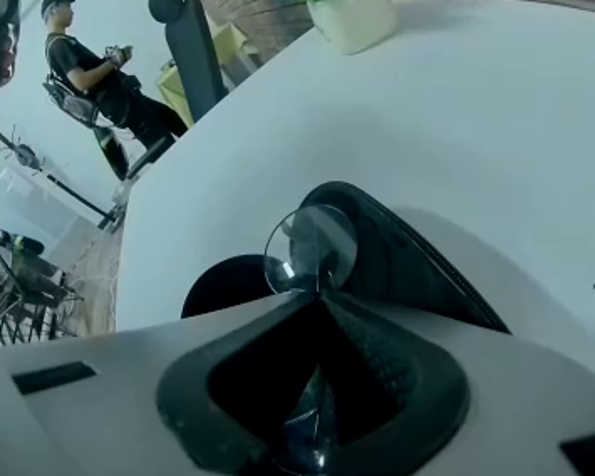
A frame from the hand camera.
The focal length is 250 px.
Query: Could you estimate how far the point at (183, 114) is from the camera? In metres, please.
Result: Approx. 1.482 m.
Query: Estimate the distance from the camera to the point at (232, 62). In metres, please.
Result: Approx. 1.436 m.
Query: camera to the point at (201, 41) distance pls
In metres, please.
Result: Approx. 0.502 m.
